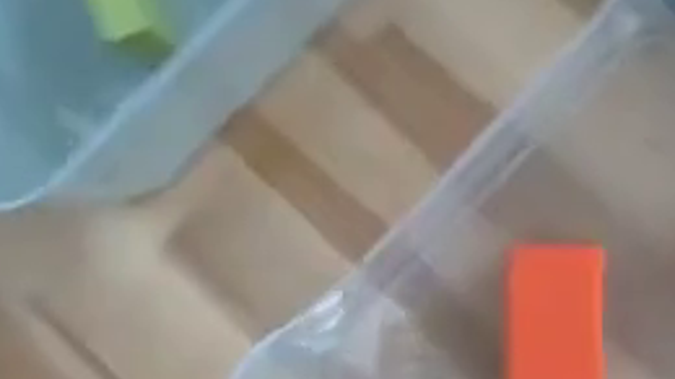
[request] How far away from the viewer does the point at (x=419, y=333) sit? Reply in plain English.
[reply] Along the camera's viewing axis, the point at (x=419, y=333) is 298 millimetres out.
[request] Say how far the point at (x=388, y=146) is from the point at (x=551, y=107). Reply in plain English.
[reply] Measured point to point, the point at (x=388, y=146) and the point at (x=551, y=107) are 59 millimetres apart.
[request] Find the real distance, not the image one, between the point at (x=621, y=276) and the point at (x=37, y=216). Reply in plain English.
[reply] A straight line from the point at (x=621, y=276) to the point at (x=37, y=216) would be 210 millimetres long.
[request] If I'm looking through this camera, how far away is the point at (x=419, y=11)? Reply in plain English.
[reply] The scene depth at the point at (x=419, y=11) is 302 millimetres.
